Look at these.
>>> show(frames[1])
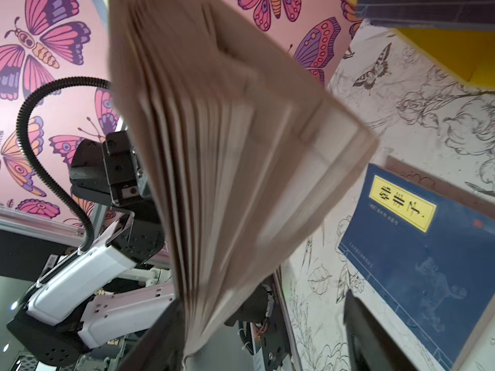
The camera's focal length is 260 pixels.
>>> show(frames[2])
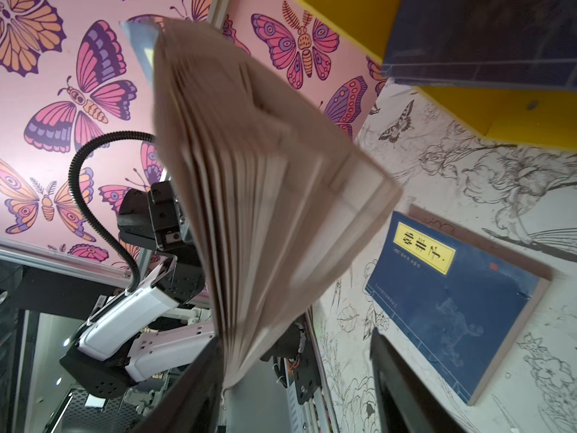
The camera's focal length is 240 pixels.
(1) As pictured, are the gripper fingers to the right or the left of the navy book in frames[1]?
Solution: left
